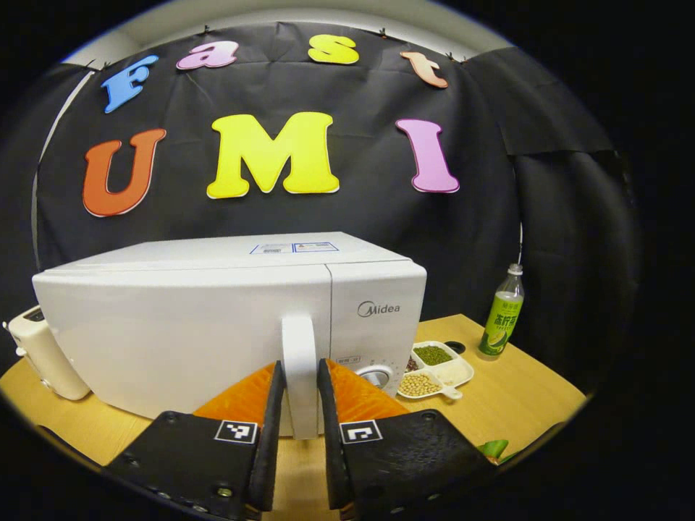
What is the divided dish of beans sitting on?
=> The wooden table
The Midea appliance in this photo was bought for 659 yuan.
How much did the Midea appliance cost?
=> It cost 659 yuan.
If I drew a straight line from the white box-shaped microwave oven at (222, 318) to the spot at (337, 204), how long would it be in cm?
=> 49.2
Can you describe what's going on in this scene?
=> A two-fingered gripper with orange and black parts is positioned at the handle of a white appliance on a wooden table. A divided dish of beans and a bottle with a green label sit to the right, and a cream-colored object is at the left. Behind them hangs a black cloth with colorful letters spelling "Fast UMI".
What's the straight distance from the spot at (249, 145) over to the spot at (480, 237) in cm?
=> 75.8
